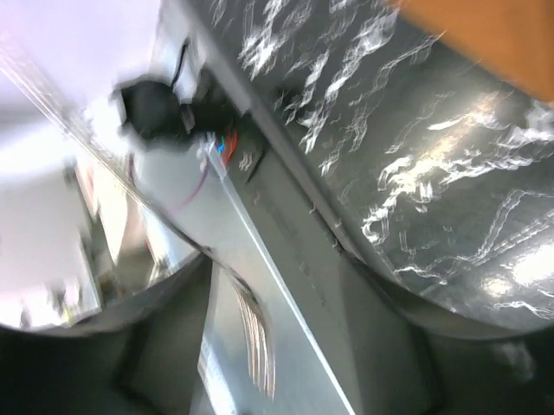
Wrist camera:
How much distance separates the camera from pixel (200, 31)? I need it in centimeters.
About 54 cm

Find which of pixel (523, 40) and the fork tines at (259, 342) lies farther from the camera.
The fork tines at (259, 342)

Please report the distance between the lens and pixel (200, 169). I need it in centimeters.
About 61 cm

